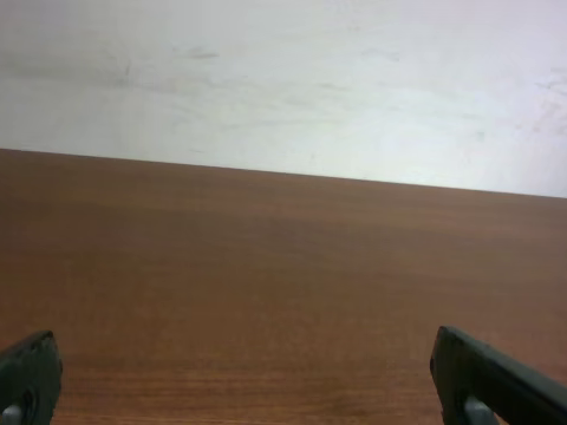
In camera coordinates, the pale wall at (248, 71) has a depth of 560 mm.
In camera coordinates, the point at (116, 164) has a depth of 579 mm.
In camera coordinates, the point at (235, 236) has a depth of 458 mm.
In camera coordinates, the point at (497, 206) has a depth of 655 mm.
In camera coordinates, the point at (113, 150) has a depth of 594 mm.
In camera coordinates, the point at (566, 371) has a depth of 355 mm.
